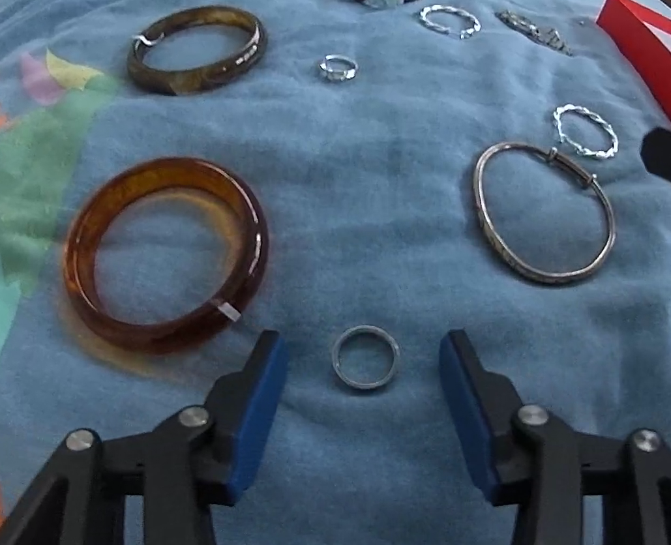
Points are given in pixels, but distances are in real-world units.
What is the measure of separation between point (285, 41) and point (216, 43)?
37 mm

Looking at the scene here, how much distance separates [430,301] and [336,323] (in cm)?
3.2

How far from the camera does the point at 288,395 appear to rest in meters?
0.113

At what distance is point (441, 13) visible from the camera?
0.213m

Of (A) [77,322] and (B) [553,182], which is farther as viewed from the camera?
(B) [553,182]

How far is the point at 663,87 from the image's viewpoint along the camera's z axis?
192 millimetres

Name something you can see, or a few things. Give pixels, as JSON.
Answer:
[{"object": "small grey ring", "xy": [365, 385]}, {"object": "small silver ring", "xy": [338, 68]}, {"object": "dark brown bangle", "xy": [197, 84]}, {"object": "amber bangle", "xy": [166, 319]}]

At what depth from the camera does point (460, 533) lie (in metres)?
0.094

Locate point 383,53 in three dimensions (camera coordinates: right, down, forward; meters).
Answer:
(0.024, -0.114, 0.186)

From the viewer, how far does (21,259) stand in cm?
12.5

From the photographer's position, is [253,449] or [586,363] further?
[586,363]

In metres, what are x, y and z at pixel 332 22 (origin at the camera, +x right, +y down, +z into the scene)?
(-0.004, -0.142, 0.197)

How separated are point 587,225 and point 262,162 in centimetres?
14.0

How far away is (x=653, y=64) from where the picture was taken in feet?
0.646

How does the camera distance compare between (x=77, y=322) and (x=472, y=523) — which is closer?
(x=472, y=523)

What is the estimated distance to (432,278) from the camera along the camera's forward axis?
0.134 meters

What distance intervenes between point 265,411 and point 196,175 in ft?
0.304

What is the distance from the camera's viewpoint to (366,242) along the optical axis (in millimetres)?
139
